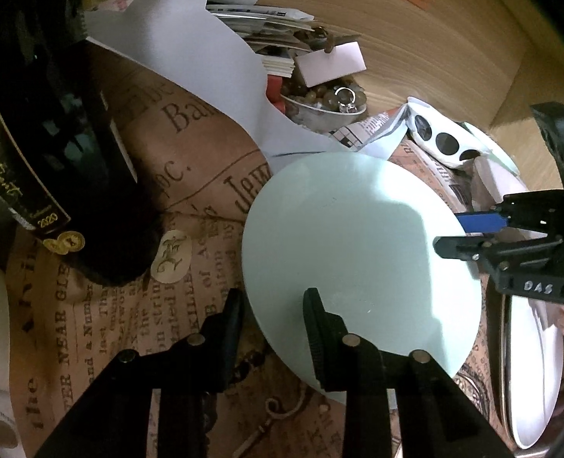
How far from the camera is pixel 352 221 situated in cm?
15.3

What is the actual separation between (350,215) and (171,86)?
0.135 m

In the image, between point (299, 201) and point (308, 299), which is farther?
point (299, 201)

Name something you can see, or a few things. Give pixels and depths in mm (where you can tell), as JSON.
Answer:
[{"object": "dark bottle", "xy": [44, 140]}, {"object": "pale green plate", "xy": [351, 248], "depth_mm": 144}, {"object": "white plate", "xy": [531, 371]}]

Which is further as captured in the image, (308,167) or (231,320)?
(308,167)

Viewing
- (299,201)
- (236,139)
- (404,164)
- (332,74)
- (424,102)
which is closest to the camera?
(236,139)

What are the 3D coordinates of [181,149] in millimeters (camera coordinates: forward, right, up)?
(114, -54, 44)

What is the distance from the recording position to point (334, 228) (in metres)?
0.147

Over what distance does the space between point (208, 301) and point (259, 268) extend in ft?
0.111

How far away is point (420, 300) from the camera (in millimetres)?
128

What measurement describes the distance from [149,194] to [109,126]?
5.4 centimetres

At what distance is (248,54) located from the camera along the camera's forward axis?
114mm

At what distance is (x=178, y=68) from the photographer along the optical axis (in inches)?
3.60

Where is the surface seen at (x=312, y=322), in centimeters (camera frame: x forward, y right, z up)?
(9.1, 1.3, -3.8)

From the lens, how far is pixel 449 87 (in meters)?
0.267

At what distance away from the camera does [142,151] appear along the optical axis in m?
0.108

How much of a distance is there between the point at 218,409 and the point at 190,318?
0.049 m

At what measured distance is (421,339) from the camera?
110mm
